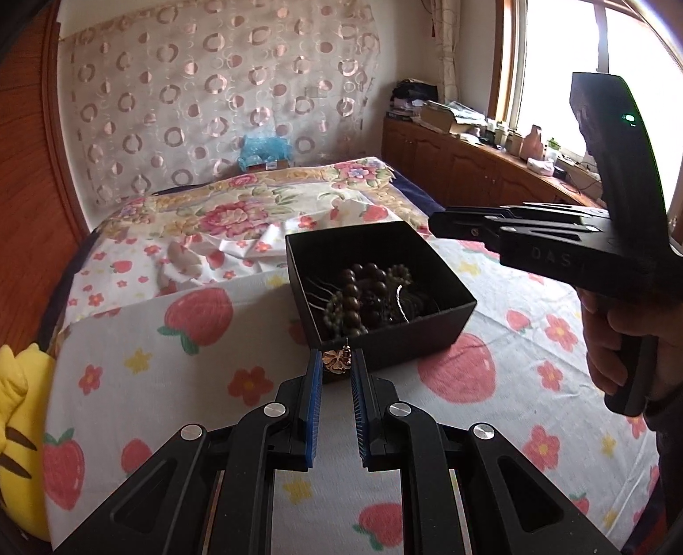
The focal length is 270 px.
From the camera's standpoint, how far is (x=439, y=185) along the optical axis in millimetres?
1648

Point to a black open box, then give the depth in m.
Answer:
(399, 343), 0.188 m

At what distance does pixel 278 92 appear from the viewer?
1559 millimetres

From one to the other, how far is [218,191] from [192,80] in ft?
3.268

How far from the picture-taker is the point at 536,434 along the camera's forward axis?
15.6cm

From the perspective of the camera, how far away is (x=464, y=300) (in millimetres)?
206

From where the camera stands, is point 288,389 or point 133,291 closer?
point 288,389

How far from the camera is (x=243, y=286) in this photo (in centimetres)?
27.6

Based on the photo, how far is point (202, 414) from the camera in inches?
6.61

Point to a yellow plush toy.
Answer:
(15, 414)

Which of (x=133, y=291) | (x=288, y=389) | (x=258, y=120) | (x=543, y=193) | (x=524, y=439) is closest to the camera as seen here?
(x=288, y=389)

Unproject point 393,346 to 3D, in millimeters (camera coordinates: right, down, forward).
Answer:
(37, 49, 188)

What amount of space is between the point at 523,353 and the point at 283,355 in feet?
0.764

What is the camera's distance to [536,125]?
1.066 meters

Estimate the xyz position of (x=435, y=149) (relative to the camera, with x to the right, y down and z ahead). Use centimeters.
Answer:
(62.0, -85.3, 158.7)

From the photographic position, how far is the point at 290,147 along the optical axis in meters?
1.839

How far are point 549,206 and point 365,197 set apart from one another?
3.355ft

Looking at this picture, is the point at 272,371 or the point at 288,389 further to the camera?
the point at 272,371

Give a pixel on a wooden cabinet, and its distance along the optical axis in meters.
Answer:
(470, 166), 1.364 meters

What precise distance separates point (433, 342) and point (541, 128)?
5.312ft
